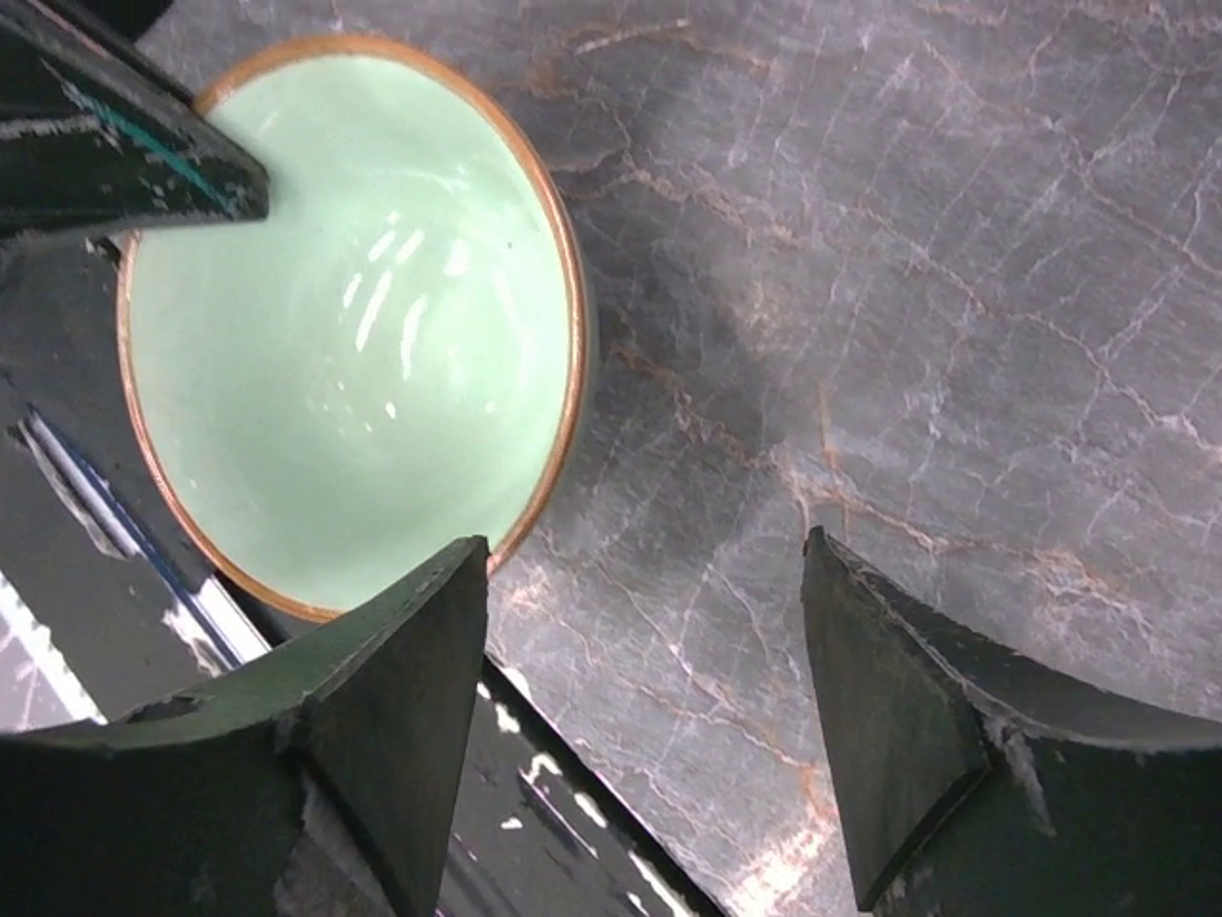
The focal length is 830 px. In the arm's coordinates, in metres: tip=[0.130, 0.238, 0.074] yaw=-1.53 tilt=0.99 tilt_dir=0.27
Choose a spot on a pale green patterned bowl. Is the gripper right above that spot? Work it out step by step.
Pale green patterned bowl: at (356, 335)
Going straight down, the gripper lands at: (733, 541)
Error right in the image ~ -0.092 m
Error up in the image ~ 0.054 m
Image right, in the arm's axes = (cos(yaw), sin(yaw)) = (cos(-1.53), sin(-1.53)) = (0.041, -0.999)
Image up, in the arm's axes = (-sin(yaw), cos(yaw)) = (0.999, 0.041)
Move = error right * image right + error up * image up = -0.092 * (0.041, -0.999) + 0.054 * (0.999, 0.041) = (0.050, 0.094) m
Target = tip + move = (0.130, 0.238) + (0.050, 0.094) = (0.180, 0.332) m
Distance to move = sqrt(0.050**2 + 0.094**2) = 0.106 m
Lined up (within 0.02 m)? 0.106 >= 0.02, so no
